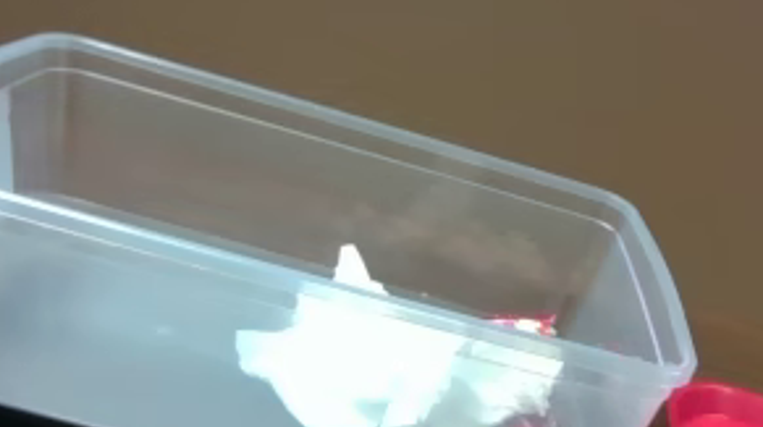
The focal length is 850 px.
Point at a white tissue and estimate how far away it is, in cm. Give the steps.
Position in the image: (368, 373)
Endpoints: (236, 336), (510, 417)
Size in the image = √((510 − 236)² + (417 − 336)²) = 286 px
Real size ≈ 10.7 cm
Distance from the camera = focal length × real size / size in the image = 850 × 10.7 / 286 = 31.8 cm
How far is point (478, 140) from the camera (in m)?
0.593
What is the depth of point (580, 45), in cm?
55.8
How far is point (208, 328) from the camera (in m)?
0.311
